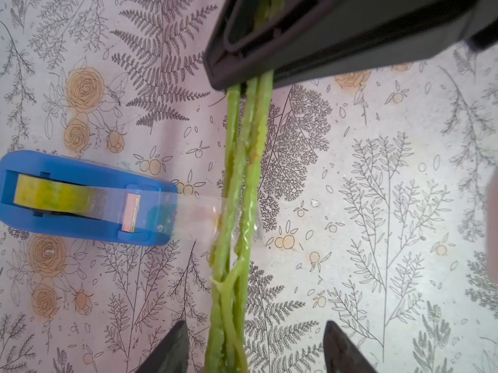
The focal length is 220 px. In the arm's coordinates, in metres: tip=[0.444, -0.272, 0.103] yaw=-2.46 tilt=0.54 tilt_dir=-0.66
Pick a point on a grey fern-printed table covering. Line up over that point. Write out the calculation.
Grey fern-printed table covering: pixel (389, 142)
Spot straight below the gripper: (272, 277)
Offset right in the picture ~ 0.090 m
Offset up in the picture ~ 0.098 m
Picture right, in the arm's axes = (cos(yaw), sin(yaw)) = (cos(-2.46), sin(-2.46)) = (-0.777, -0.630)
Picture up, in the arm's axes = (-sin(yaw), cos(yaw)) = (0.630, -0.777)
Move = offset right * picture right + offset up * picture up = 0.090 * (-0.777, -0.630) + 0.098 * (0.630, -0.777) = (-0.008, -0.133) m
Target = tip + move = (0.444, -0.272) + (-0.008, -0.133) = (0.436, -0.405) m
Distance to move = sqrt((-0.008)**2 + (-0.133)**2) = 0.133 m
Lined up before moving (within 0.02 m)? 0.133 >= 0.02, so no
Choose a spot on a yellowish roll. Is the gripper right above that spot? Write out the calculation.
Yellowish roll: pixel (41, 194)
Spot straight below the gripper: (272, 277)
Offset right in the picture ~ -0.143 m
Offset up in the picture ~ 0.058 m
Picture right, in the arm's axes = (cos(yaw), sin(yaw)) = (cos(-2.46), sin(-2.46)) = (-0.777, -0.630)
Picture up, in the arm's axes = (-sin(yaw), cos(yaw)) = (0.630, -0.777)
Move = offset right * picture right + offset up * picture up = -0.143 * (-0.777, -0.630) + 0.058 * (0.630, -0.777) = (0.148, 0.045) m
Target = tip + move = (0.444, -0.272) + (0.148, 0.045) = (0.592, -0.227) m
Distance to move = sqrt(0.148**2 + 0.045**2) = 0.155 m
Lined up (within 0.02 m)? 0.155 >= 0.02, so no
